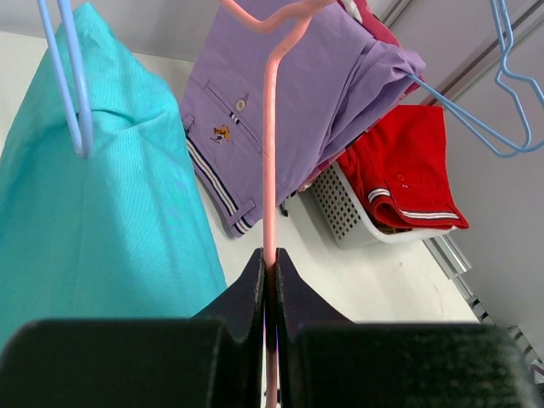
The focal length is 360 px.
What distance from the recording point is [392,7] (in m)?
0.856

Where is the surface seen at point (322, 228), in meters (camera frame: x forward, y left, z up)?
(0.622, -0.088, -0.043)

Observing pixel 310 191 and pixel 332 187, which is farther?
pixel 310 191

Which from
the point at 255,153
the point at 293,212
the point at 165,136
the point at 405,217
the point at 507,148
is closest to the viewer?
the point at 165,136

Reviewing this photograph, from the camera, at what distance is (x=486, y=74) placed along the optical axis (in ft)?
2.112

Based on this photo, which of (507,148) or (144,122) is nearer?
(144,122)

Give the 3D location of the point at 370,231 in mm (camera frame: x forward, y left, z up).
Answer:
(514, -141, -40)

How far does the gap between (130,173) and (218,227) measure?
0.326 meters

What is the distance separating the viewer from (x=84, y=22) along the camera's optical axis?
0.657 feet

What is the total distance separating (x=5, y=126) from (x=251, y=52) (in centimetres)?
31.5

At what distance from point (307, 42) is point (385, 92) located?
0.102 m

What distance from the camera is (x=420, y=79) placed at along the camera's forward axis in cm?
34.8

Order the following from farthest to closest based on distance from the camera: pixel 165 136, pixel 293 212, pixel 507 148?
pixel 507 148 > pixel 293 212 > pixel 165 136

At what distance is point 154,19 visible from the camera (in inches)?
24.53

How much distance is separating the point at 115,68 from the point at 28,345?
206 millimetres

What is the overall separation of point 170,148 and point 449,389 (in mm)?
216

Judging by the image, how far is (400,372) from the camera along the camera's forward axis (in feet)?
0.101

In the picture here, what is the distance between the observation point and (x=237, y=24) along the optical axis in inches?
17.89

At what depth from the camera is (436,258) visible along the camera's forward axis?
2.426 feet

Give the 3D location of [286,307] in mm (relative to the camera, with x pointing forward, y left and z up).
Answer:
(87, -4, -25)

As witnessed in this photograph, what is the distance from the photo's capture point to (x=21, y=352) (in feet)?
0.107

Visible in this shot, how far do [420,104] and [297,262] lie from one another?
0.419 meters

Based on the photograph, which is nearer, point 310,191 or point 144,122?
point 144,122
